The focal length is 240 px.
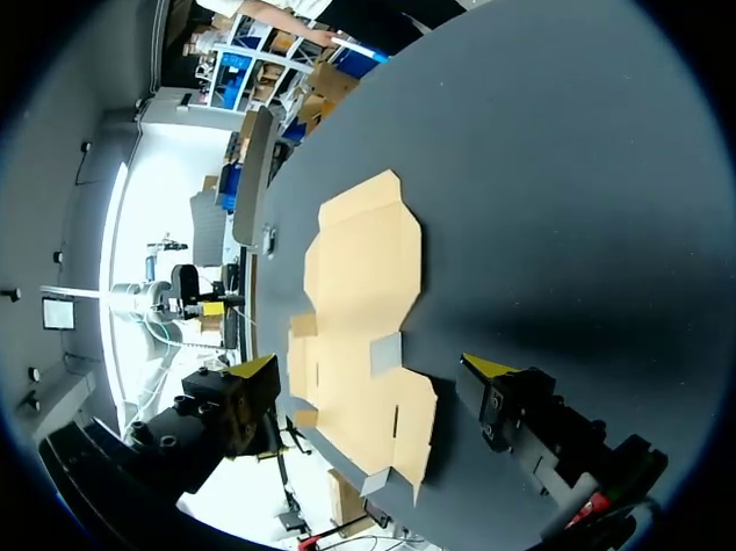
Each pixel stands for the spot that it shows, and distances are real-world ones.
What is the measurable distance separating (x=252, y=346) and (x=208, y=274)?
2.014 m

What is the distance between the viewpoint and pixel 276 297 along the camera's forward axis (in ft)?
1.939

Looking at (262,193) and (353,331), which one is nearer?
(353,331)

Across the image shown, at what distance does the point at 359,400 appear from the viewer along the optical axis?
0.964 feet

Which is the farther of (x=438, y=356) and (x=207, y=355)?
(x=207, y=355)

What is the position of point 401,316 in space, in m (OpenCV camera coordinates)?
(0.034, 0.041, 0.246)

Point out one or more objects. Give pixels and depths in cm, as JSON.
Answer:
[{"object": "box", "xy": [355, 310], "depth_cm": 31.1}]

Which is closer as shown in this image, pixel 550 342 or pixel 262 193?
pixel 550 342

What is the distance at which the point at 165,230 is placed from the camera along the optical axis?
2.430m

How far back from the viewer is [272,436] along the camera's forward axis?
1990mm

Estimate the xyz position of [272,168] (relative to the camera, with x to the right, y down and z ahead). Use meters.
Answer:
(-1.223, -1.358, 2.742)

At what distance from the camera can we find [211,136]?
2652mm

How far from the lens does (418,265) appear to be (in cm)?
23.0

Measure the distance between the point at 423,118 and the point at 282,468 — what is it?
16.116 feet

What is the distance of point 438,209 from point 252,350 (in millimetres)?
1502

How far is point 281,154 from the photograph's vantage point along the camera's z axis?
277.4 cm

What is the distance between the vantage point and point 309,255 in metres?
0.431

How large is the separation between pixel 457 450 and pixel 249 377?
0.199m
